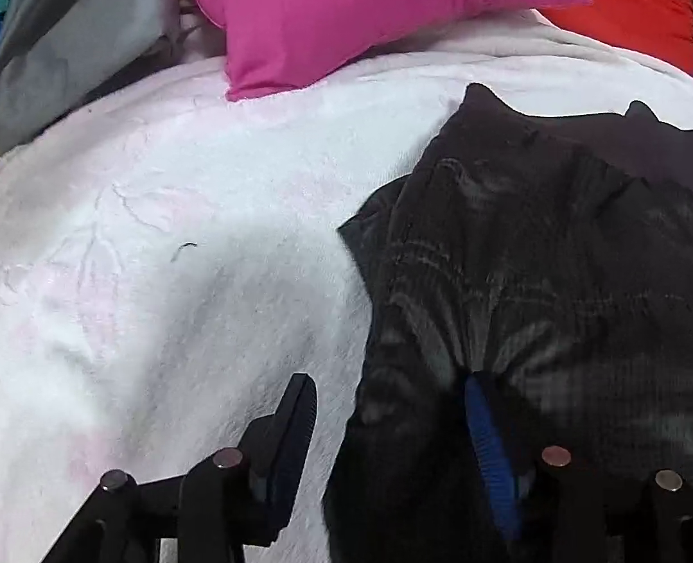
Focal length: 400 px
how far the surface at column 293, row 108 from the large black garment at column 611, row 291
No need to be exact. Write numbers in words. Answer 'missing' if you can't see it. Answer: twenty-four centimetres
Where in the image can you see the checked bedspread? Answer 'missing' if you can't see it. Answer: missing
